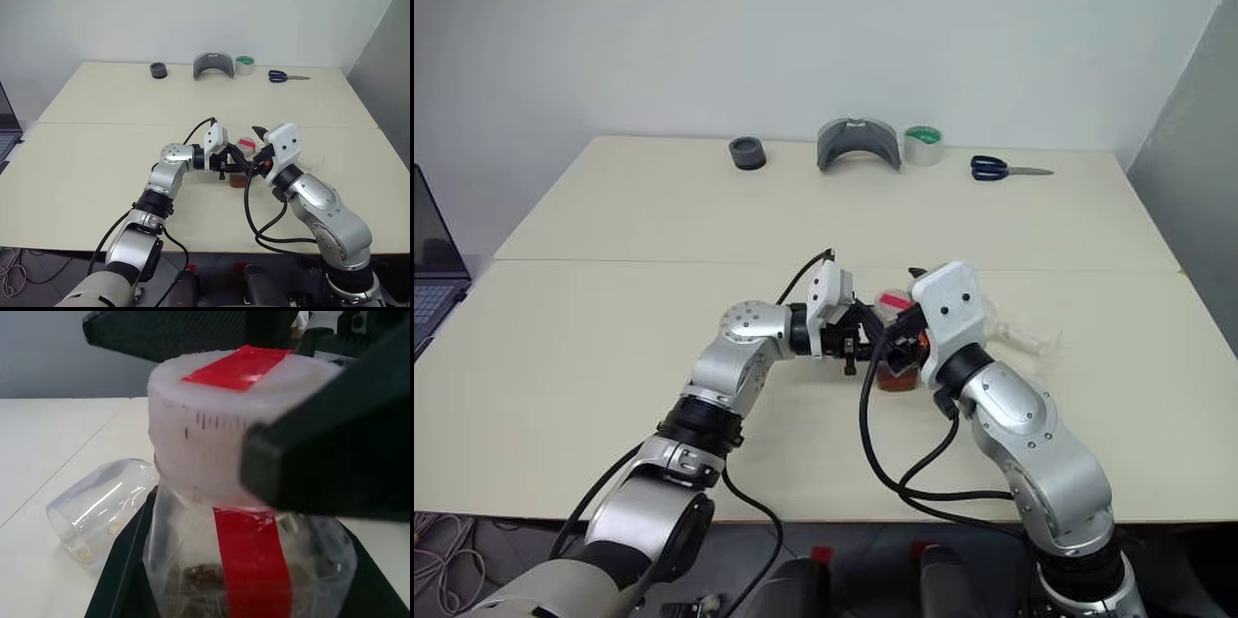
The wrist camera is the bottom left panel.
(1) Tell me the distance between the camera and the surface at x=254, y=484.
[a] 70 mm [b] 41 mm
Solution: [a]
(2) Quick check: how far is the surface at x=261, y=369 from the surface at x=275, y=443?
[a] 23 mm [b] 44 mm
Solution: [a]
(3) Checking: how far is the surface at x=254, y=484 from the surface at x=82, y=571?
[a] 286 mm [b] 658 mm [c] 434 mm [d] 188 mm
Solution: [d]
(4) Less than 300 mm from the camera: is that where the surface at x=82, y=571 is?
[a] Yes [b] No
Solution: [a]
(5) How distant is the surface at x=21, y=587 from the surface at x=342, y=531?
[a] 402 mm [b] 228 mm
Solution: [b]
(6) Which is closer to the camera if you compare the surface at x=275, y=443 and the surface at x=21, y=587?
[a] the surface at x=21, y=587 [b] the surface at x=275, y=443
Solution: [b]
